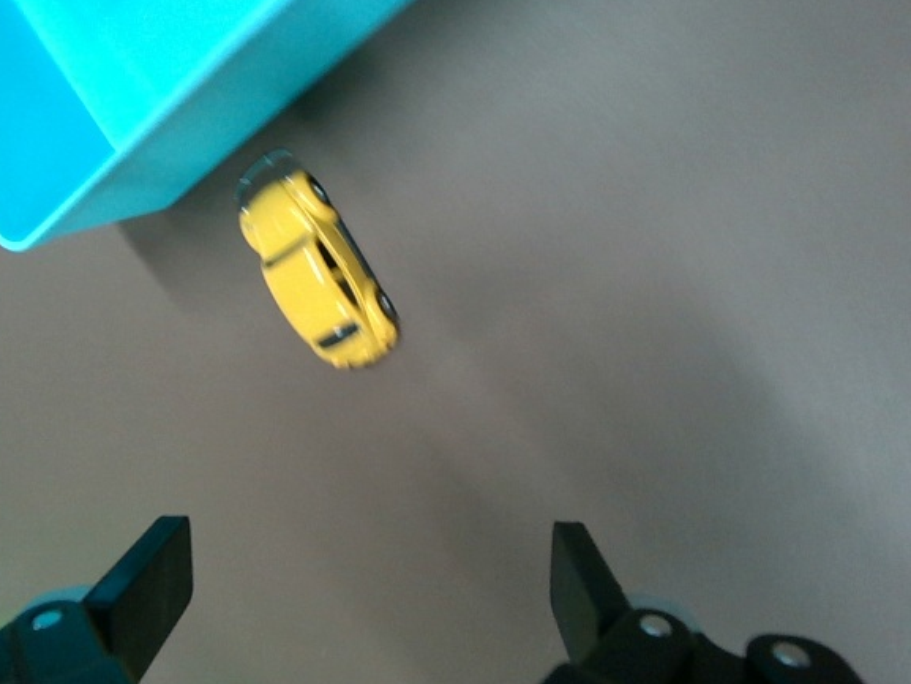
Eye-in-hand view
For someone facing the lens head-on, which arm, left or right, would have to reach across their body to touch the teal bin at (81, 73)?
left

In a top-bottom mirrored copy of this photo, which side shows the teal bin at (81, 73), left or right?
left

